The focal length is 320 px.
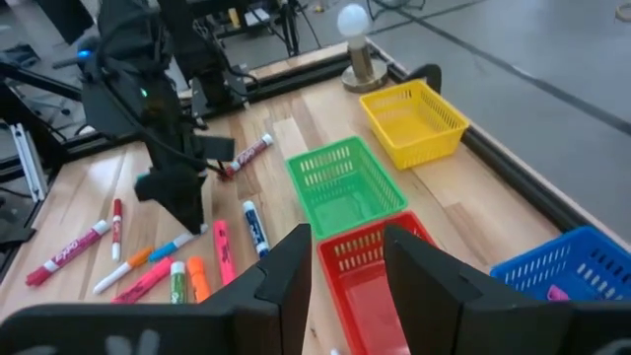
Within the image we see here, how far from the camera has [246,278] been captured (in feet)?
0.224

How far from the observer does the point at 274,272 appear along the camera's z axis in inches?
2.80

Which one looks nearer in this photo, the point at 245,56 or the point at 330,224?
the point at 330,224

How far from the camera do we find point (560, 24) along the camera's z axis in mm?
2483

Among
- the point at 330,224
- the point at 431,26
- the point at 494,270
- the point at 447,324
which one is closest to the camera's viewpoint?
the point at 447,324

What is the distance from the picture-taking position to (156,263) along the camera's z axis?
434 millimetres

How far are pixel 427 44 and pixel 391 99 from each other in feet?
8.063

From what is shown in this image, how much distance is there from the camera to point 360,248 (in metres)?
0.357

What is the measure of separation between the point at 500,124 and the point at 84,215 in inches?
75.95

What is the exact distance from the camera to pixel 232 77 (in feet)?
2.393

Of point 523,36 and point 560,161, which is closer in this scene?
point 560,161

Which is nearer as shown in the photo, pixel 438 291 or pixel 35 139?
pixel 438 291

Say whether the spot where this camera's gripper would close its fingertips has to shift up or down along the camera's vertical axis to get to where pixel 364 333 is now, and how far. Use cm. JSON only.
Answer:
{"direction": "down", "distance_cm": 13.6}

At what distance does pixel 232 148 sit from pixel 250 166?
109 mm

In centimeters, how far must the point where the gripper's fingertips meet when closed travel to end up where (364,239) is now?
24.9

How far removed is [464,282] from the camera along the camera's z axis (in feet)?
0.214

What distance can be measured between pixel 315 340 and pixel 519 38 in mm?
2914

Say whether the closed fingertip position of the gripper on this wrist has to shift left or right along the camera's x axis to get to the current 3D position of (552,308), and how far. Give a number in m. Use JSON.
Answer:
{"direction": "right", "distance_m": 0.019}

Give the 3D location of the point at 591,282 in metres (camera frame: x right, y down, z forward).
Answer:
(0.266, 0.100, 0.307)

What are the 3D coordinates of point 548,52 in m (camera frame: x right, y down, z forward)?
(1.632, -0.889, 2.226)

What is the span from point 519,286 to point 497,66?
2.362 m

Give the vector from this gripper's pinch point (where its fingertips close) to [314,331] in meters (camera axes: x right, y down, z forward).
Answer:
(-0.013, 0.139, 0.221)

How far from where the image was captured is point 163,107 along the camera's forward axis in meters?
0.365

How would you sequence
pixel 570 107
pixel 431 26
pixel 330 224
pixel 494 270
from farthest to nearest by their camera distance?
1. pixel 431 26
2. pixel 570 107
3. pixel 330 224
4. pixel 494 270

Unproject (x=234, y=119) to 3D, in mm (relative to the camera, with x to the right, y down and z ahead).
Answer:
(-173, -125, 675)

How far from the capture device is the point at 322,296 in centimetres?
35.7

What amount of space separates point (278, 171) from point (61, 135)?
0.509m
